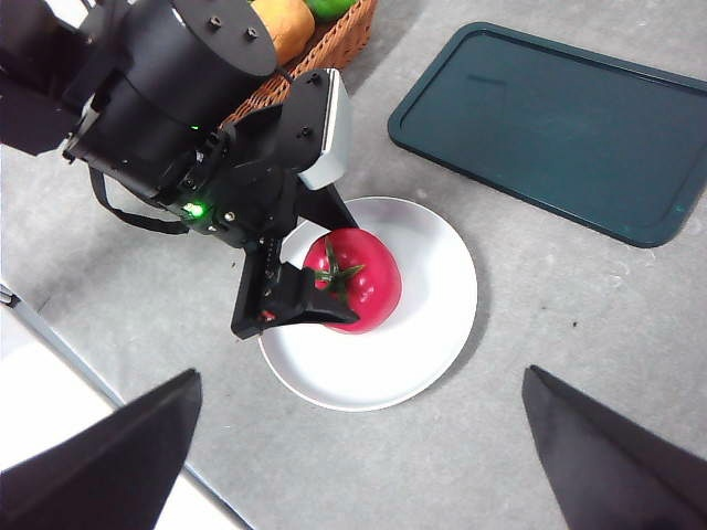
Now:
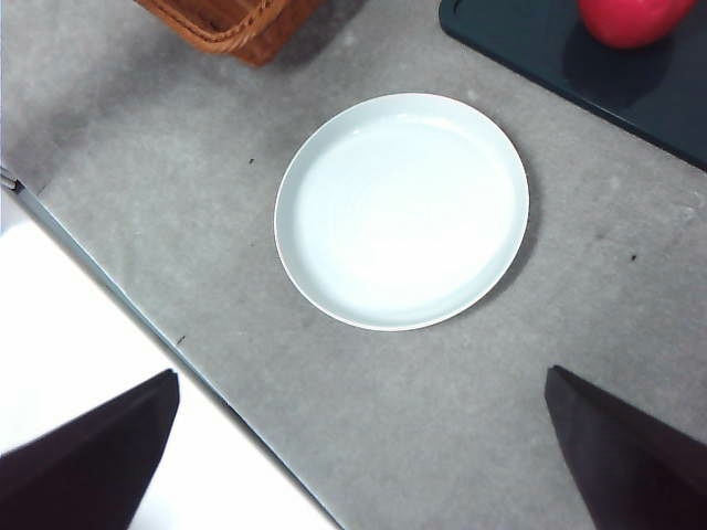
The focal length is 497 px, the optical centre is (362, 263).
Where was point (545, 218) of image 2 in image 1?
[494, 295]
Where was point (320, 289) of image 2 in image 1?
[300, 377]
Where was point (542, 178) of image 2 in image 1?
[489, 260]
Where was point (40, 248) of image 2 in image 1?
[40, 362]
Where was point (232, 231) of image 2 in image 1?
[218, 330]
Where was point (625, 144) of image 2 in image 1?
[555, 225]
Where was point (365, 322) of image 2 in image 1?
[342, 405]
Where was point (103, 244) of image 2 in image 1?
[99, 353]
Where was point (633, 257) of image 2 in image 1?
[574, 324]
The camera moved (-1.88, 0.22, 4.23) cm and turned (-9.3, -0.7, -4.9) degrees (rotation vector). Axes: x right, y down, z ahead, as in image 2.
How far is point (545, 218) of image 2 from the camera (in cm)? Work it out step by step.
Same point in image 1: (494, 295)
Lens distortion: small
Without the rotation = (494, 295) rotated by (9.3, 0.7, 4.9) degrees = (501, 226)
Parallax in x = 501 - 545 = -44 px
Pixels from centre = 501 - 362 = 139 px
Depth = (focal length * move right - pixels from centre * move ahead) / parallax = (497 * (-1.88) - 139 * 4.23) / (-44) = (-934.36 - 587.97) / (-44) = -1522.33 / (-44) = 34.6 cm
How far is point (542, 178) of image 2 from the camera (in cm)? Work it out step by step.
Same point in image 1: (489, 260)
Lens distortion: small
Without the rotation = (489, 260) rotated by (9.3, 0.7, 4.9) degrees = (500, 190)
Parallax in x = 500 - 542 = -42 px
Pixels from centre = 500 - 362 = 138 px
Depth = (focal length * move right - pixels from centre * move ahead) / parallax = (497 * (-1.88) - 138 * 4.23) / (-42) = (-934.36 - 583.74) / (-42) = -1518.1 / (-42) = 36.1 cm
